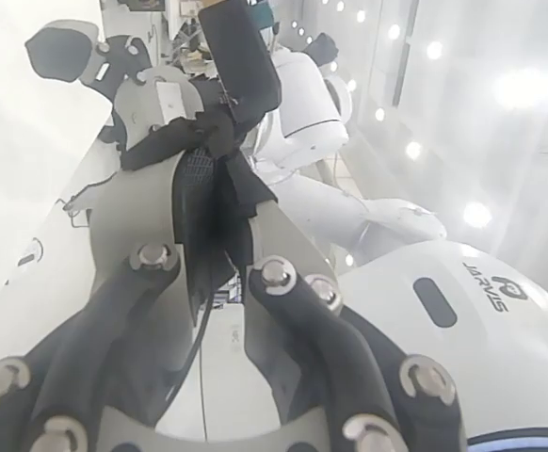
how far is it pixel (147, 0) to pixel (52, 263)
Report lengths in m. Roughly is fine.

1.6

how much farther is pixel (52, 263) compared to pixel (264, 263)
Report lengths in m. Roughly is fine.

1.9

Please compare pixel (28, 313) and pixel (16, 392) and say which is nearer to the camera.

pixel (16, 392)

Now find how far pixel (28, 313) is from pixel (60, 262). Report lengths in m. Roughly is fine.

0.4

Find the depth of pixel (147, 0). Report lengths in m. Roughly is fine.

2.3

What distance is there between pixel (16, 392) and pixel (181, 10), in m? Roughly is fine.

2.5

